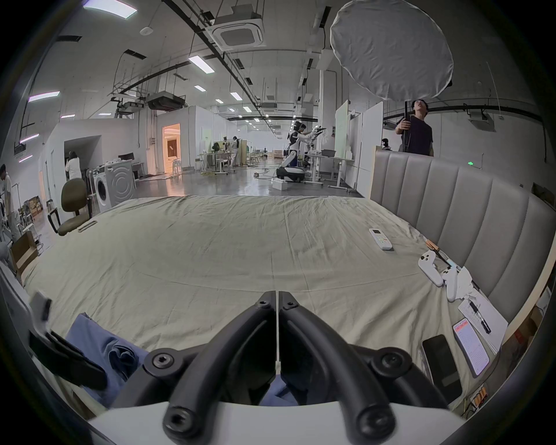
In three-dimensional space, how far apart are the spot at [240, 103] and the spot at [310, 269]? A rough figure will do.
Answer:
Roughly 8.2 m in a straight line.
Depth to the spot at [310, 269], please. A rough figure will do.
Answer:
0.4 m or so.
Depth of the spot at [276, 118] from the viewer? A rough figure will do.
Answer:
Roughly 6.2 m.
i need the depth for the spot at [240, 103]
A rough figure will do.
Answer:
About 6.1 m from the camera.
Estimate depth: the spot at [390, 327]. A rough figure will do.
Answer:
That's 0.2 m.
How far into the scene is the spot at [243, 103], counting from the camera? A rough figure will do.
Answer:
Roughly 6.1 m from the viewpoint.
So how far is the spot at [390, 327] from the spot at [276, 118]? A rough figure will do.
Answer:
About 7.6 m.
